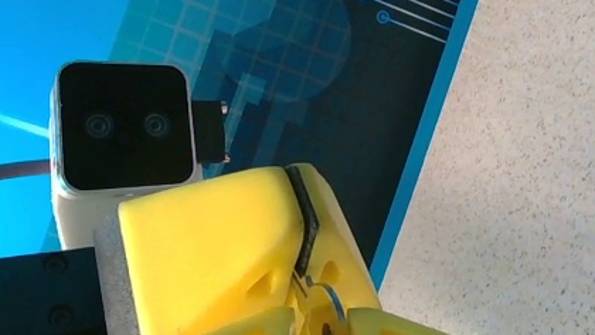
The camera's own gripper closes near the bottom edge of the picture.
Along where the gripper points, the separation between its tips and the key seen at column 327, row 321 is 0.5 centimeters.
